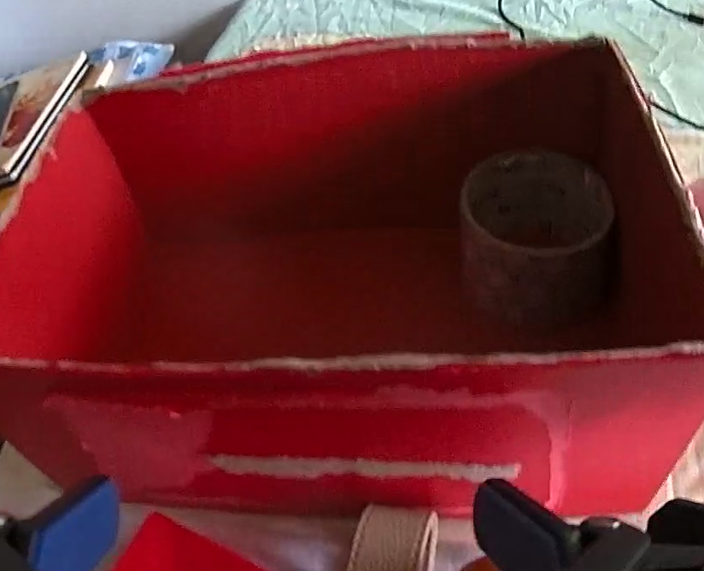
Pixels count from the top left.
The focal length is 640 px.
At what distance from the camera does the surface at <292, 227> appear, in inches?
15.4 in

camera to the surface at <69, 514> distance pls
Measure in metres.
0.101 m

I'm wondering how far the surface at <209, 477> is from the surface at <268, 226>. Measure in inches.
7.3 in

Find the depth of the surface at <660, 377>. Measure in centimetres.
17.0 cm

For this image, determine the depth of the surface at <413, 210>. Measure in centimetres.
37.2 cm

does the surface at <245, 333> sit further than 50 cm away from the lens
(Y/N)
N

